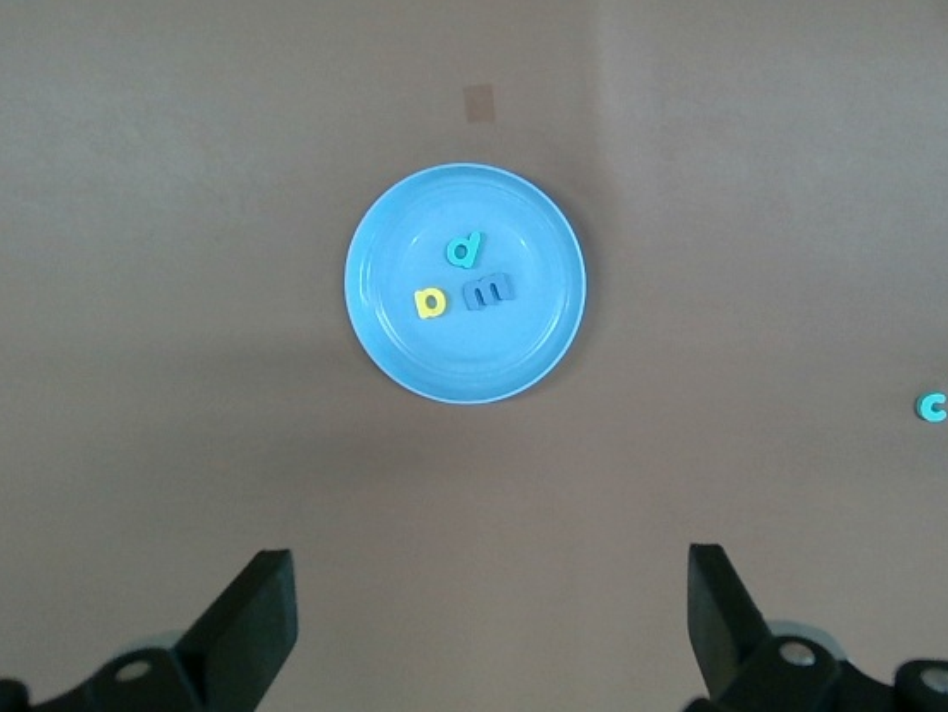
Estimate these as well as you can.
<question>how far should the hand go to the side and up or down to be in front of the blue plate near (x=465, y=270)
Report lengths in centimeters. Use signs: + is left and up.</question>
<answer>[5.1, 5.9]</answer>
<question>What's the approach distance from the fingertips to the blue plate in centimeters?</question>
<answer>40.4</answer>
